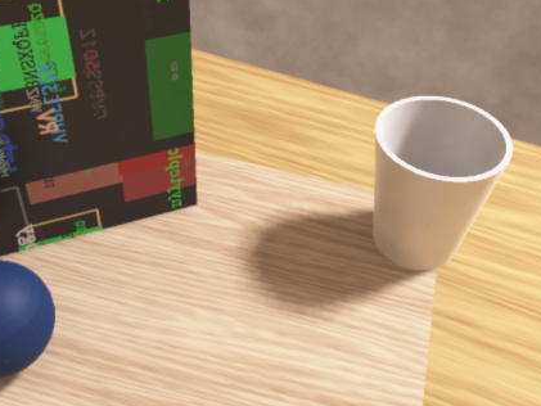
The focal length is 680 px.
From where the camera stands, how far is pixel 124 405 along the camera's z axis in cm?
33.1

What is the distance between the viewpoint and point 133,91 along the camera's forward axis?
0.352m

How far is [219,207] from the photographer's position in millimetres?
429

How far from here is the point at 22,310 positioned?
0.310 meters

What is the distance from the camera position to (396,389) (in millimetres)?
345

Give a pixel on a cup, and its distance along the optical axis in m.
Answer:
(424, 201), 0.352 m

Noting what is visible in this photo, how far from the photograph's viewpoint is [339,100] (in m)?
0.517

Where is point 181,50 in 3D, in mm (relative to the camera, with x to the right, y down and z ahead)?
(-46, -79, 347)

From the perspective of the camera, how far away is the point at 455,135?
0.394 metres

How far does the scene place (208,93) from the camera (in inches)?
20.34

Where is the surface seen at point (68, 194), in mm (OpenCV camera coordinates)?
(-114, -5, 381)
